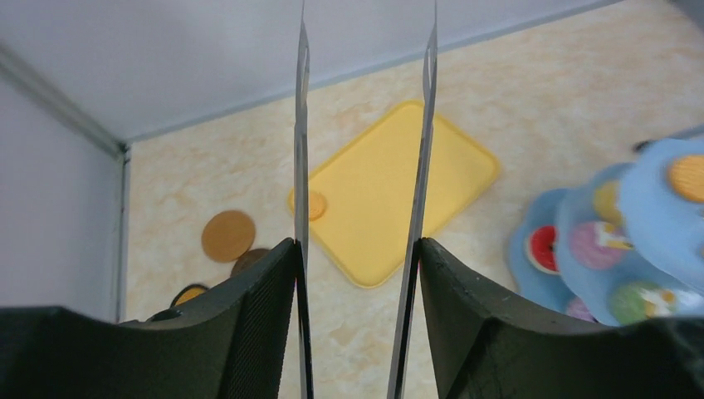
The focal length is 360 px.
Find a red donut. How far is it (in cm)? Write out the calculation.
Location: (541, 238)
Edge pixels: (539, 227), (542, 271)
Apparent size = √((542 − 539)² + (271 − 227)²) = 44 px
Real size ≈ 6.0 cm
Depth = focal length × real size / apparent size = 360 × 6.0 / 44 = 49.1 cm
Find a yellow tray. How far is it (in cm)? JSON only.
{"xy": [363, 180], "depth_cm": 60.2}
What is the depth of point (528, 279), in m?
0.493
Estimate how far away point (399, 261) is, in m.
0.535
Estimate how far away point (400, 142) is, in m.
0.625
